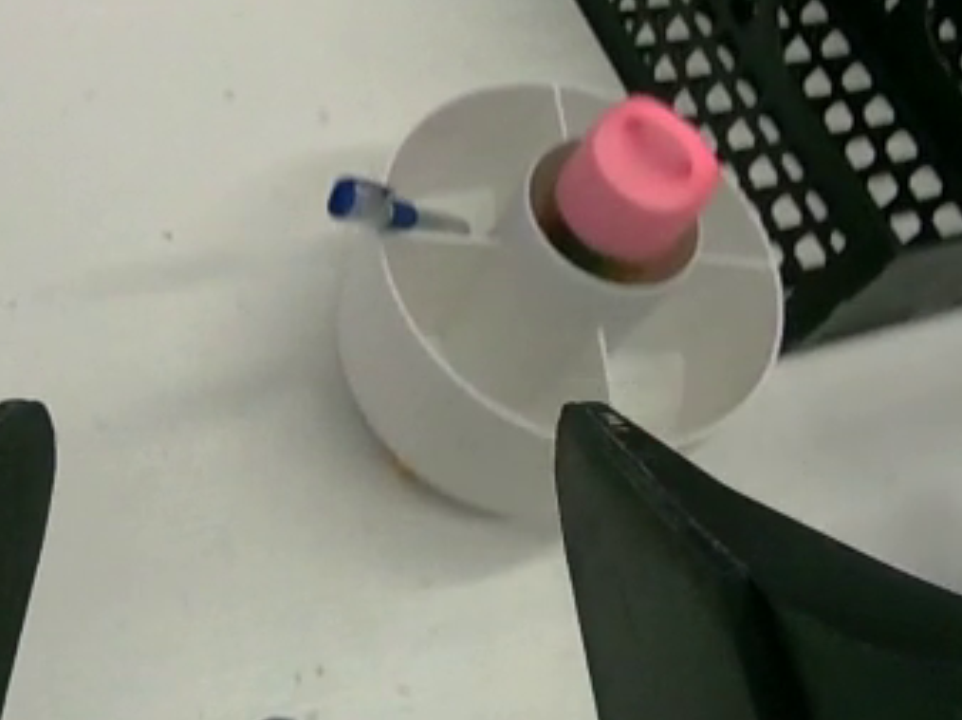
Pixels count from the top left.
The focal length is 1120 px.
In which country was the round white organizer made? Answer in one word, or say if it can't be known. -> Unknown
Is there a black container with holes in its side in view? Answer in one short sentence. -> Yes, there is a black container with holes in its side.
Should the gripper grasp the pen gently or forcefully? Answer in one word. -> Gently
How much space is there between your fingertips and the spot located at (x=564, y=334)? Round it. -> 0.23 m.
